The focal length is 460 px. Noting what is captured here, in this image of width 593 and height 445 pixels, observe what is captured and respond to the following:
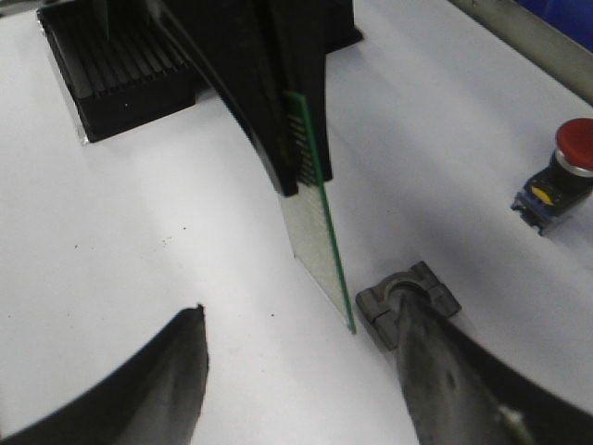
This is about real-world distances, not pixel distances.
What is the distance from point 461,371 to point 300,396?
0.666 ft

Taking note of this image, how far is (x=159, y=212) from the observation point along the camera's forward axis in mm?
338

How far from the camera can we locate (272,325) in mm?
288

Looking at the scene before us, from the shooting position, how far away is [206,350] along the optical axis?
0.112 metres

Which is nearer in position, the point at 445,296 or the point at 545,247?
the point at 445,296

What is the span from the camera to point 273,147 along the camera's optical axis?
0.442 feet

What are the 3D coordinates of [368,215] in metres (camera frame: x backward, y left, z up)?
(-0.332, -0.054, -0.003)

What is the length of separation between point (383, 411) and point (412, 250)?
107 millimetres

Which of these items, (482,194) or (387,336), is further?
(482,194)

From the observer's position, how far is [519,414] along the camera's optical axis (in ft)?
0.217

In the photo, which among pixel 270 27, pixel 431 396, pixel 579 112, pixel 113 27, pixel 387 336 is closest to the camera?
pixel 431 396

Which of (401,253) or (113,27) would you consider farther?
(113,27)

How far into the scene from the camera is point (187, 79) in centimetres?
38.5

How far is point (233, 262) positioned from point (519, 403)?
0.256 meters

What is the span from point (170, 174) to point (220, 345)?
5.64 inches

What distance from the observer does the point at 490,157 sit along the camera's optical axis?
35.9cm

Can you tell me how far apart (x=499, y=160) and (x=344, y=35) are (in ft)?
0.609

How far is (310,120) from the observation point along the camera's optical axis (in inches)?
5.32

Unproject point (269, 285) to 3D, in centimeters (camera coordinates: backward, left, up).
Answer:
(-30.4, 1.6, -4.9)

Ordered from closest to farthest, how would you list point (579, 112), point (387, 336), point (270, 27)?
point (270, 27)
point (387, 336)
point (579, 112)

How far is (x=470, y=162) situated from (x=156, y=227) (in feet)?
0.798

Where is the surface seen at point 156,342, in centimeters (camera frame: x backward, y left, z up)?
(-9.4, 2.8, -2.7)

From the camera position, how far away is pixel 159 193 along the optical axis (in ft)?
1.140
